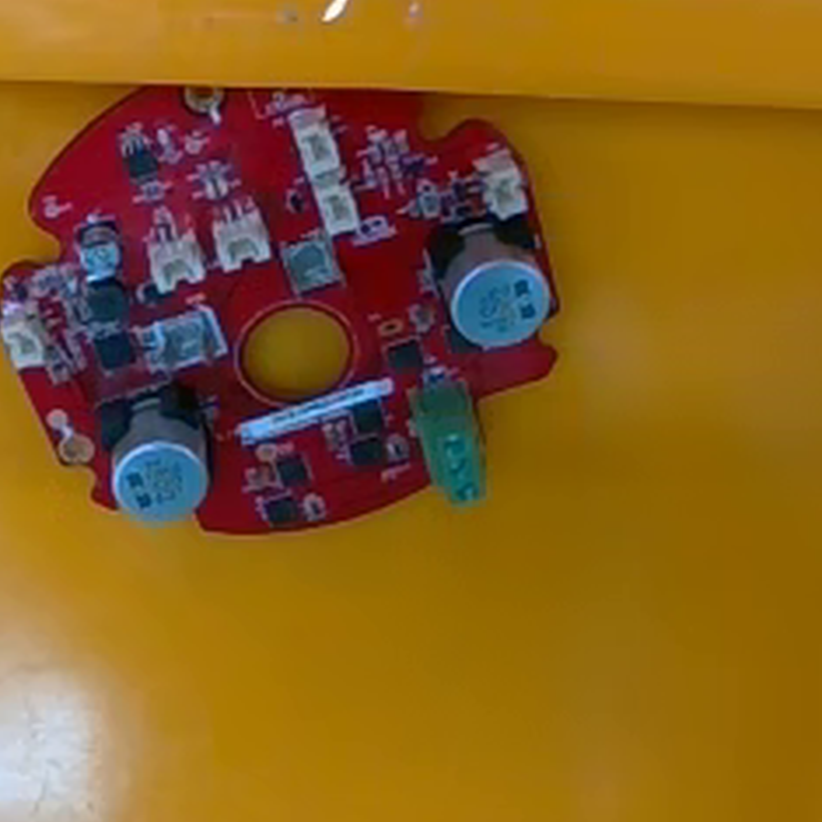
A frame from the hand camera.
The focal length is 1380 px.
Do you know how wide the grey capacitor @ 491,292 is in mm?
approx. 18 mm

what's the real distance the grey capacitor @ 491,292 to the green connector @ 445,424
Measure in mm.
approx. 30 mm

